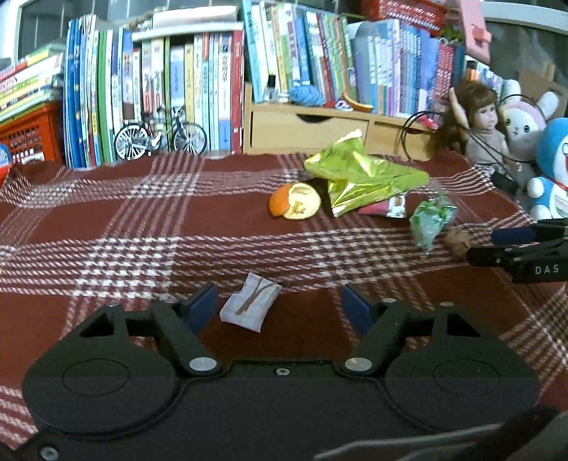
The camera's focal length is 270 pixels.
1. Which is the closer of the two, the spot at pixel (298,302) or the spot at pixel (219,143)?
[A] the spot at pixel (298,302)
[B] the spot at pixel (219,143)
A
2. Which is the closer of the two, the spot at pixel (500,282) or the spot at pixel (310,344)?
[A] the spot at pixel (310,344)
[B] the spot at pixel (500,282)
A
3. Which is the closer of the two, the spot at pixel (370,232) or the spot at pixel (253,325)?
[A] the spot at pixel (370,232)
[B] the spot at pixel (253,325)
B
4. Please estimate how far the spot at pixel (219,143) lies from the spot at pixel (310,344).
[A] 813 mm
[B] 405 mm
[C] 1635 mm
B
